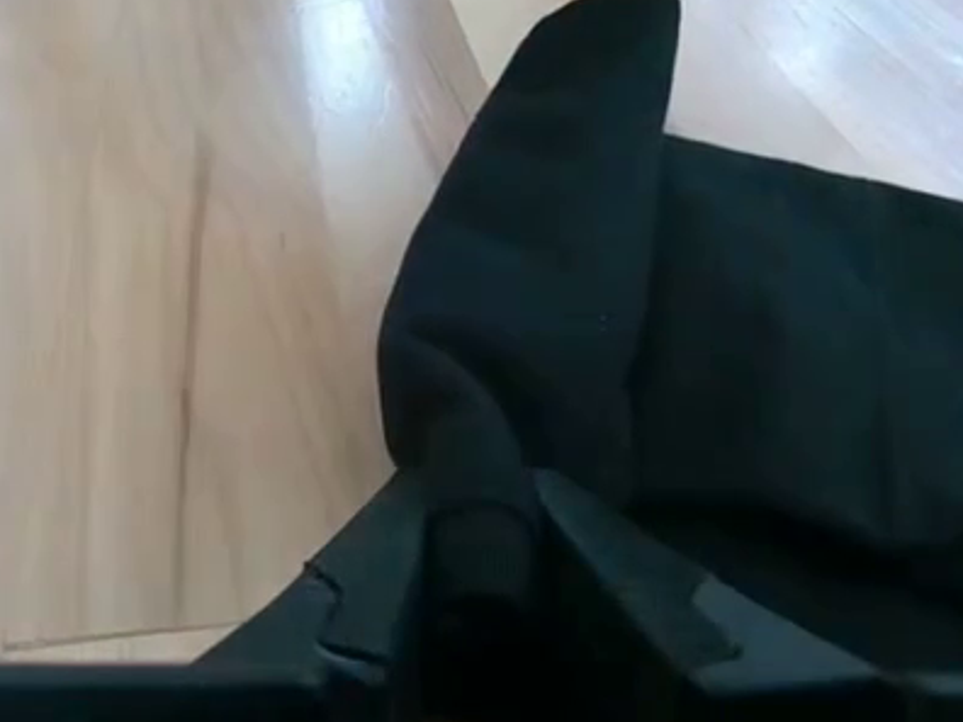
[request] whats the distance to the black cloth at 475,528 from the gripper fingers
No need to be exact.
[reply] It measures 21 millimeters.
